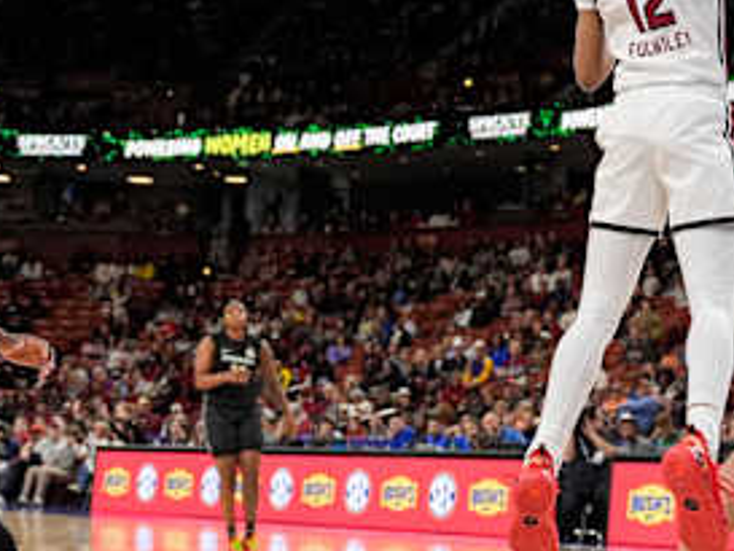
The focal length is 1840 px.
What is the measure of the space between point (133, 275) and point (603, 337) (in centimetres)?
3498

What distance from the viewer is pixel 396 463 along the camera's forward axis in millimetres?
20404

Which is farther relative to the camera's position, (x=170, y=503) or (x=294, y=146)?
(x=294, y=146)

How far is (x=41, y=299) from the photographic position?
3918cm

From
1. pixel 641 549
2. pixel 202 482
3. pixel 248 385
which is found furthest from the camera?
pixel 202 482

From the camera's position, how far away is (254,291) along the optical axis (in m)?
36.9

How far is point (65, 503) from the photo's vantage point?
1053 inches

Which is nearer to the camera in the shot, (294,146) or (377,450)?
(377,450)

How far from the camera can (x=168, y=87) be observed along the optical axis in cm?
4065

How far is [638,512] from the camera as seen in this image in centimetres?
1816

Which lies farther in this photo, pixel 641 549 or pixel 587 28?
pixel 641 549

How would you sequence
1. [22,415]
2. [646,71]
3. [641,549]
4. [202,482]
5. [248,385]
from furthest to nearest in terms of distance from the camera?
[22,415]
[202,482]
[641,549]
[248,385]
[646,71]

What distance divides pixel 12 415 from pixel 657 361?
1278 centimetres

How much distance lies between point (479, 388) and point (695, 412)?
21342 millimetres

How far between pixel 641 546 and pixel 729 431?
1628 mm

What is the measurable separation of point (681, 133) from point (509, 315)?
25126 mm

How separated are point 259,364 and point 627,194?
8.73 metres

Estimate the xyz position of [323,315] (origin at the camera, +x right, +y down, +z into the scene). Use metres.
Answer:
(-0.79, 0.75, 34.48)

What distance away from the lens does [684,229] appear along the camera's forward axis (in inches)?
219

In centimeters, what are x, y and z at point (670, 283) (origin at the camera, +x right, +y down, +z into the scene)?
(468, 13, 2818)

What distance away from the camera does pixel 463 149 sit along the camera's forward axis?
34.2m

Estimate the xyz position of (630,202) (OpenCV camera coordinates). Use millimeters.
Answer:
(823, -226, 5705)

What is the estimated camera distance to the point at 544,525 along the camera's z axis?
17.8ft
